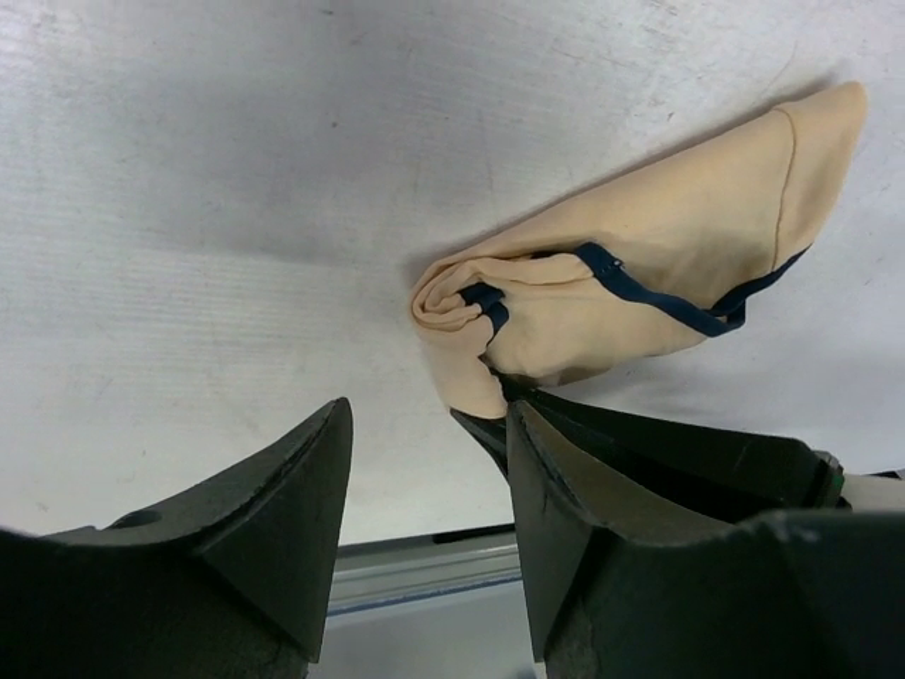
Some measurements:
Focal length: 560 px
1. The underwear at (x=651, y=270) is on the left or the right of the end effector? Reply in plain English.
To center on the underwear at (x=651, y=270), the arm must translate right.
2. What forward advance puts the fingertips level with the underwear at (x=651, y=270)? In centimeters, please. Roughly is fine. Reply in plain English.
In the gripper's forward direction, the gap from the tips to the underwear at (x=651, y=270) measures 8 centimeters.
